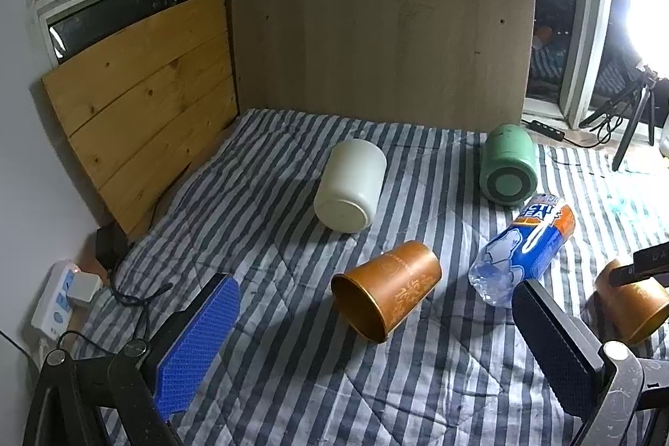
Move the plastic bottle near 523,249, not the camera: which way, horizontally, gets it centred in the image?
A. right
B. left
Answer:
B. left
To get to the orange paper cup near 379,293 in this view, which way must the plastic bottle near 523,249 slide, left or right?
A. right
B. left
Answer:
B. left
For grasp planning: is the width of the white cup near 352,179 more than 5.2 centimetres?
A. No
B. Yes
Answer:
B. Yes
In the picture, would the white cup near 352,179 be moved right or left to get to the plastic bottle near 523,249?
A. left
B. right
Answer:
B. right
If the robot picked up the orange paper cup near 379,293, which way would it have to carry it in the image to reach the white cup near 352,179, down or up?
A. up
B. down
Answer:
A. up
If the robot picked up the white cup near 352,179, which way would it have to carry it in the image to reach the plastic bottle near 523,249, down or up?
A. down
B. up
Answer:
A. down
